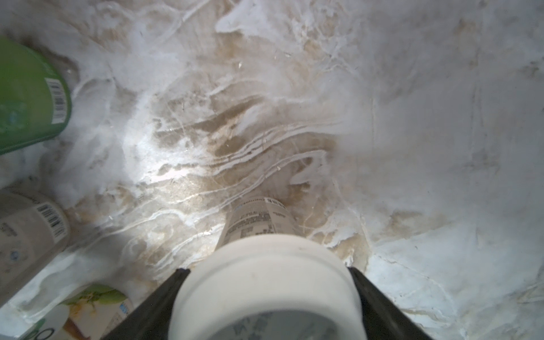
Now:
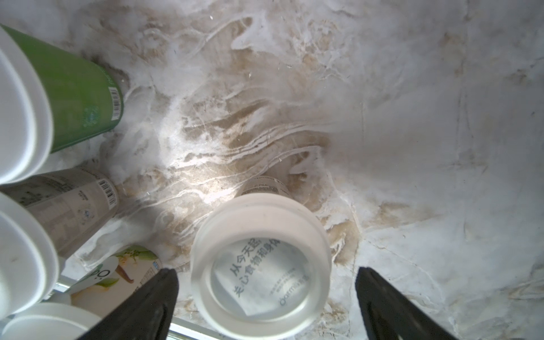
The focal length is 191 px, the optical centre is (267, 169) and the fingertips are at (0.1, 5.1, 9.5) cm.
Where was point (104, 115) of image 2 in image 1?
[37, 116]
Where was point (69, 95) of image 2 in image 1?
out of view
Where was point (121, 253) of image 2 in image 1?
[74, 298]
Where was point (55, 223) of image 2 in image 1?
out of view
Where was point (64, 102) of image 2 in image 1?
out of view
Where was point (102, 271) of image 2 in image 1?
[43, 331]
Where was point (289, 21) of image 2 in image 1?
[287, 0]
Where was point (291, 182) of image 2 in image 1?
[291, 193]
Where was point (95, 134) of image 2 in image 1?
[27, 143]
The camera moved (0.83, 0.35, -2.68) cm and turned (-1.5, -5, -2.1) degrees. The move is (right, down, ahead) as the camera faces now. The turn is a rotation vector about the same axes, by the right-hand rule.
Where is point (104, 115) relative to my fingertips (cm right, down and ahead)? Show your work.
In image 1: (37, 116)
Lens distortion: small
Without the rotation = (37, 116) rotated by (1.5, 5, 2.1) degrees = (74, 108)
Shift in x = 74 - 104 = -30 px
Pixels from centre = 74 - 267 = -193 px
Depth = (focal length * move right - pixels from centre * move ahead) / shift = (191 * 0.83 - (-193) * (-2.68)) / (-30) = (158.53 - 517.24) / (-30) = -358.71 / (-30) = 12.0 cm
Right of the camera: about -10.3 cm
Down from the camera: about -3.2 cm
From the fingertips = (right, down, depth) - fingertips = (-10.3, -3.2, 12.0) - (0.1, 5.1, 9.5) = (-10.4, -8.3, 2.5) cm
Would closing now pinch that exact spot? no
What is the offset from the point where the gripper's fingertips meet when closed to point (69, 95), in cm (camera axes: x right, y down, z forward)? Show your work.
In image 1: out of view, so can't triangulate
Depth: about 9.6 cm
Right of the camera: about -10.0 cm
Down from the camera: about -3.5 cm
From the fingertips = (right, down, depth) - fingertips = (-10.0, -3.5, 9.6) - (0.1, 5.1, 9.5) = (-10.1, -8.6, 0.1) cm
Would closing now pinch that exact spot? no
